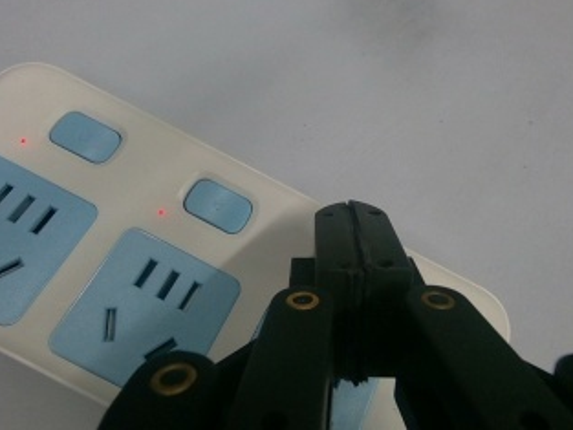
Can you estimate how wide the blue button at [81, 134] actually is?
Answer: about 1.1 cm
Measure longest side of the blue button at [81, 134].
Answer: about 1.8 cm
What depth would a depth sensor at the camera report for the blue button at [81, 134]?
Answer: about 11.0 cm
Distance between the blue button at [81, 134] and the white plastic power strip at [138, 174] please
Answer: about 2.0 cm
What's the distance to the white plastic power strip at [138, 174] from the camera position?
Answer: about 10.9 cm
